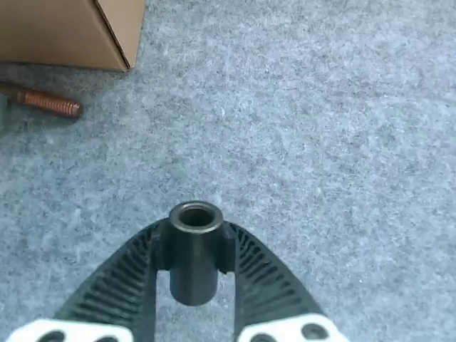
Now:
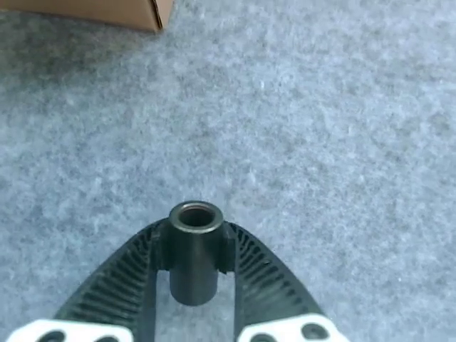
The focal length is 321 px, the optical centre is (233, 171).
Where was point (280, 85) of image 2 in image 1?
[240, 110]
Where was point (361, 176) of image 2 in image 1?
[318, 188]
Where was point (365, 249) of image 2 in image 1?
[327, 255]
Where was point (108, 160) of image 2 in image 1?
[87, 192]
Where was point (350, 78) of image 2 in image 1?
[303, 99]
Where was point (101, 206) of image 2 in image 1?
[82, 235]
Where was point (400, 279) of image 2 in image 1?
[361, 281]
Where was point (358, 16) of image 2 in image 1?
[306, 43]
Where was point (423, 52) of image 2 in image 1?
[368, 71]
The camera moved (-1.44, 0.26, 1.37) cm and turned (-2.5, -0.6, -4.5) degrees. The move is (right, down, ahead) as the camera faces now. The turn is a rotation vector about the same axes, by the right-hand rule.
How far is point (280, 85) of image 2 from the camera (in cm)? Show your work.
Match in image 1: (240, 110)
Lens distortion: small
Without the rotation = (240, 110) rotated by (2.5, 0.6, 4.5) degrees = (249, 96)
Disparity in x = 249 - 280 = -31 px
Pixels from centre = 249 - 233 = 16 px
Depth = (focal length * move right - pixels from centre * move ahead) / disparity = (321 * (-1.44) - 16 * 1.37) / (-31) = (-462.24 - 21.92) / (-31) = -484.16 / (-31) = 15.6 cm
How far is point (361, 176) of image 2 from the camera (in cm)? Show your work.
Match in image 1: (318, 188)
Lens distortion: small
Without the rotation = (318, 188) rotated by (2.5, 0.6, 4.5) degrees = (320, 181)
Disparity in x = 320 - 361 = -41 px
Pixels from centre = 320 - 233 = 87 px
Depth = (focal length * move right - pixels from centre * move ahead) / disparity = (321 * (-1.44) - 87 * 1.37) / (-41) = (-462.24 - 119.19) / (-41) = -581.43 / (-41) = 14.2 cm
